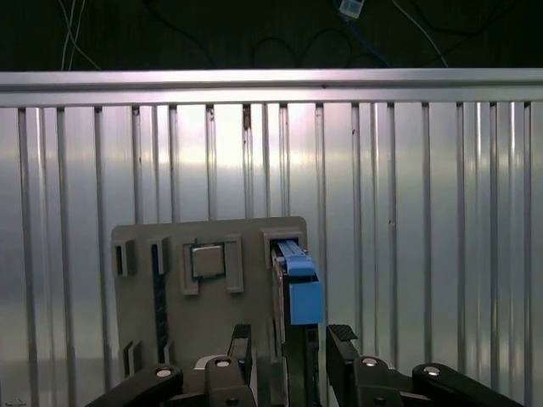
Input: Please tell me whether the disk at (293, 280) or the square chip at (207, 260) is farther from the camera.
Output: square chip
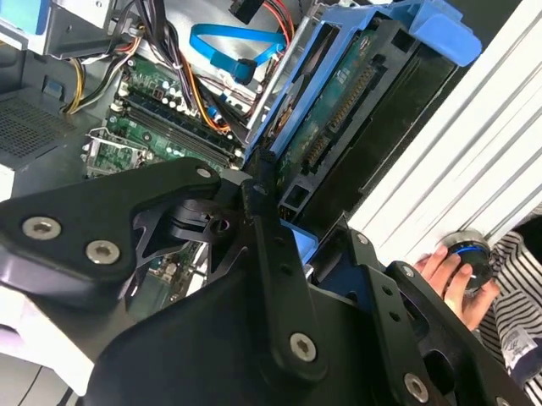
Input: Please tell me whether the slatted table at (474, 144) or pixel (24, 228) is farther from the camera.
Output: slatted table at (474, 144)
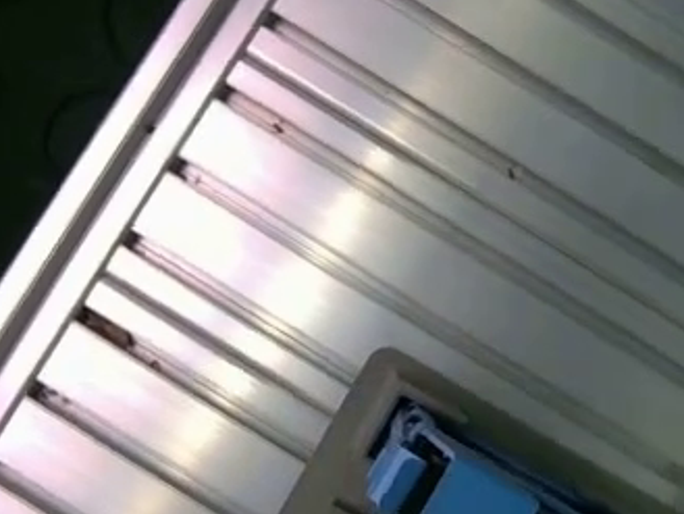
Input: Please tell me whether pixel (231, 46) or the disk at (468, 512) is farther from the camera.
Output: pixel (231, 46)
